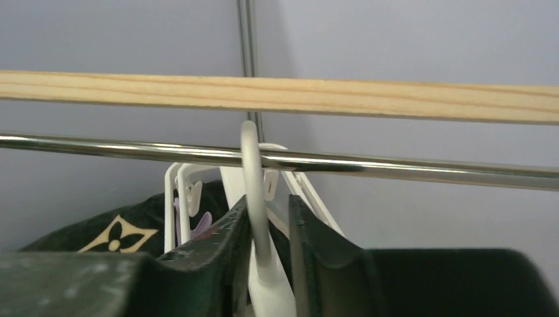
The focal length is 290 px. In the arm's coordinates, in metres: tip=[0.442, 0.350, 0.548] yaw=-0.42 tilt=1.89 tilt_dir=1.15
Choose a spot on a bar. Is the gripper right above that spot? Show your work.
Bar: at (513, 176)
Going straight down, the gripper lands at: (272, 199)
Error right in the image ≈ 0.097 m
Error up in the image ≈ -0.023 m (measured in the arm's xy plane; from this camera angle, the point appears above the landing spot)
Image right, in the arm's axes = (cos(yaw), sin(yaw)) = (cos(-0.42), sin(-0.42)) = (0.913, -0.408)
Image up, in the arm's axes = (-sin(yaw), cos(yaw)) = (0.408, 0.913)
Move = error right × image right + error up × image up = 0.097 × (0.913, -0.408) + (-0.023) × (0.408, 0.913) = (0.079, -0.061) m
New position = tip + move = (0.442, 0.350) + (0.079, -0.061) = (0.521, 0.289) m
Distance to move = √(0.079² + (-0.061)²) = 0.100 m
Lined up (within 0.02 m)? 0.100 ≥ 0.02, so no
